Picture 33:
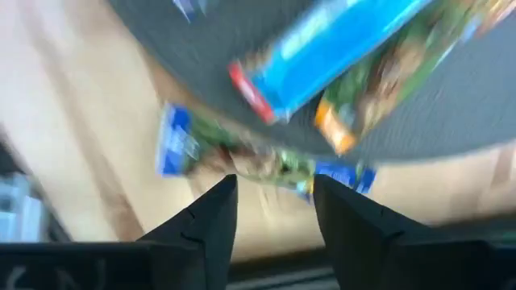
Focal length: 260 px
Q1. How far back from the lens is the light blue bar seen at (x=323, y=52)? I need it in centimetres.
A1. 13.4

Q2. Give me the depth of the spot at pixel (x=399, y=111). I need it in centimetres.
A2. 15.4

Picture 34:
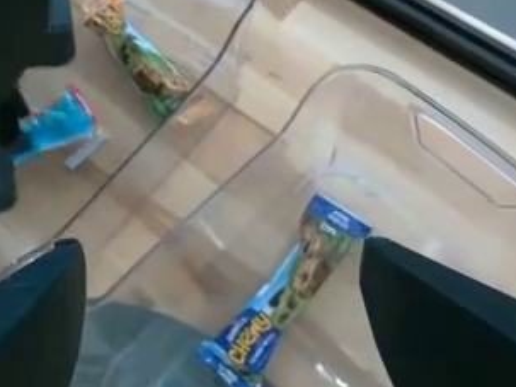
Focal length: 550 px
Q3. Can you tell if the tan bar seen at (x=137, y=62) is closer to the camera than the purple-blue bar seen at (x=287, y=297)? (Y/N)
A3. N.

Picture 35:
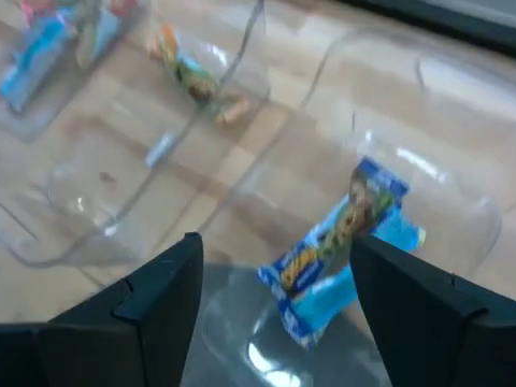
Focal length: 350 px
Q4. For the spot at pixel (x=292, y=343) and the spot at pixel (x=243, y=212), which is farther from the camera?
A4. spot at pixel (x=243, y=212)

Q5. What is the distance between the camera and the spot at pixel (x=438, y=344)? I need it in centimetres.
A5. 7.0

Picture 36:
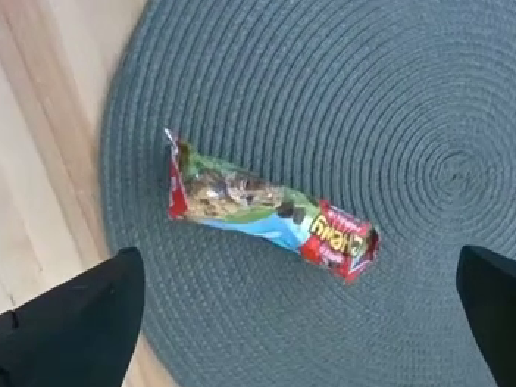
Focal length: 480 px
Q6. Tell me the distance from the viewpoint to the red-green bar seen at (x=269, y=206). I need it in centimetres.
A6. 21.9

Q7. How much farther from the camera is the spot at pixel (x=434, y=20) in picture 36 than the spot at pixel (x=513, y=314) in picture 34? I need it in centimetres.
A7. 16.8

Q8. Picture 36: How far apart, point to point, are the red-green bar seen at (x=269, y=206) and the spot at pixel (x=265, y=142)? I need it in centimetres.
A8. 3.9

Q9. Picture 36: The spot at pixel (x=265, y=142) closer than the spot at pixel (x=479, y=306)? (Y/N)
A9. N.

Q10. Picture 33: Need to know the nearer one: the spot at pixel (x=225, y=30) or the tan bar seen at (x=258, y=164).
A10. spot at pixel (x=225, y=30)

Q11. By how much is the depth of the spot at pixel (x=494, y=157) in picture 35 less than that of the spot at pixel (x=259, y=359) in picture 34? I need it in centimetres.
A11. 5.1

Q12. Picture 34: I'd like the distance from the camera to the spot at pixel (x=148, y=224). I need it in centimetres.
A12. 38.6

